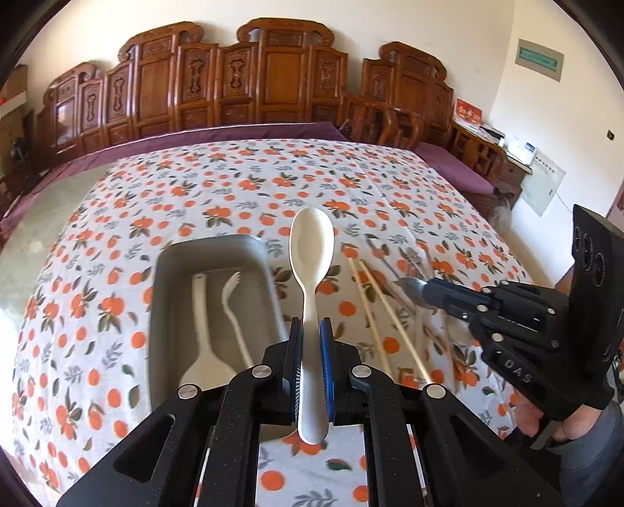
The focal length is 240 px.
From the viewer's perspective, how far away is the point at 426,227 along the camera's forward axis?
417 millimetres

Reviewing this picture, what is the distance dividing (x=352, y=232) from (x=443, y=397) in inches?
12.86

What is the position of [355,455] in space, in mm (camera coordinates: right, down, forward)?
(40, 173, 166)

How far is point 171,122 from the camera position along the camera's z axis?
3.112ft

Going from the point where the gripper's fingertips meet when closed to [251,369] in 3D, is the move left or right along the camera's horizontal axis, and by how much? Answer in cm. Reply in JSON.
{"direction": "left", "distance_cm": 2.2}

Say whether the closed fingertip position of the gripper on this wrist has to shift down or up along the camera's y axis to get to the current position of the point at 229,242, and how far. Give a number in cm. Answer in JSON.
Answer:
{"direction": "up", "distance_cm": 6.1}

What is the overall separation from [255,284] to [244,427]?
0.760 feet

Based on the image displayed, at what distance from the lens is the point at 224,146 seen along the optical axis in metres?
0.562

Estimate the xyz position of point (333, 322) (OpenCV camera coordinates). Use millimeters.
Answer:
(24, 64, 262)

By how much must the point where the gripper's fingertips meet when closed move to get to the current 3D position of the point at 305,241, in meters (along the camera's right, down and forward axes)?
(-0.004, -0.052, 0.036)

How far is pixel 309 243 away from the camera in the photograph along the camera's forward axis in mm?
166

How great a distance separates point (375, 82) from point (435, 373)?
147.8 cm

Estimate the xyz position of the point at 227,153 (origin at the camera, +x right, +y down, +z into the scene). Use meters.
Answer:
(-0.210, -0.281, 0.530)

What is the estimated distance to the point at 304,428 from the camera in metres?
0.090

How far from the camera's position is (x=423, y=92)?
111.9 centimetres

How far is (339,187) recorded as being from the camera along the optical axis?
0.465 meters

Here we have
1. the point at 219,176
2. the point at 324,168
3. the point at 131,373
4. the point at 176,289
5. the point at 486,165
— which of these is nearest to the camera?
the point at 131,373

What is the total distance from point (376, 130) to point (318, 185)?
58.7 centimetres

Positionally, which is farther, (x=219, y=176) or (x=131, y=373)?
(x=219, y=176)

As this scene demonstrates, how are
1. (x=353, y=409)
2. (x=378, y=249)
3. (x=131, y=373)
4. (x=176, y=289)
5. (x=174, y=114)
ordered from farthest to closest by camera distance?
1. (x=174, y=114)
2. (x=378, y=249)
3. (x=176, y=289)
4. (x=131, y=373)
5. (x=353, y=409)

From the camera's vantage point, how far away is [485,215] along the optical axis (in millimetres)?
1123

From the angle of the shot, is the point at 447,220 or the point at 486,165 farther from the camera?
the point at 486,165

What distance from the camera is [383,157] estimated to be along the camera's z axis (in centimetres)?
63.5

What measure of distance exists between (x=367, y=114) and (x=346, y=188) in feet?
2.129

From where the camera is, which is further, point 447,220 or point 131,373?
point 447,220

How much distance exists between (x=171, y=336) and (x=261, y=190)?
0.994 feet

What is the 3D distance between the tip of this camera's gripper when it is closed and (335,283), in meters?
0.173
